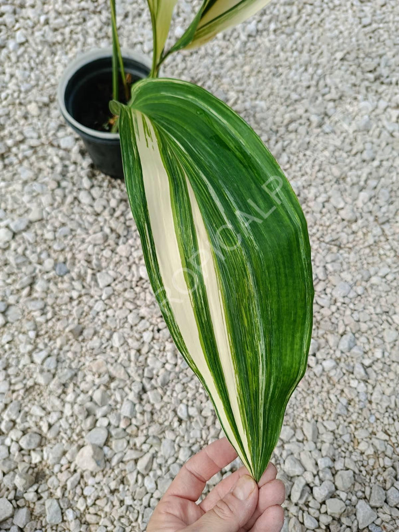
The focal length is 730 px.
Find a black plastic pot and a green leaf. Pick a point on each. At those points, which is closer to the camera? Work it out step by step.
Black plastic pot: at (94, 103), depth ≈ 112.8 cm
Green leaf: at (222, 254), depth ≈ 71.3 cm
Depths: 71.3 < 112.8
Closer to the camera: green leaf
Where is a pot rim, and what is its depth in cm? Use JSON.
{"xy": [75, 68], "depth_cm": 107.2}
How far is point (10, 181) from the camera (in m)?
1.132
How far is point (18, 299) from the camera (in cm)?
105.0
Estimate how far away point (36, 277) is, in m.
1.067
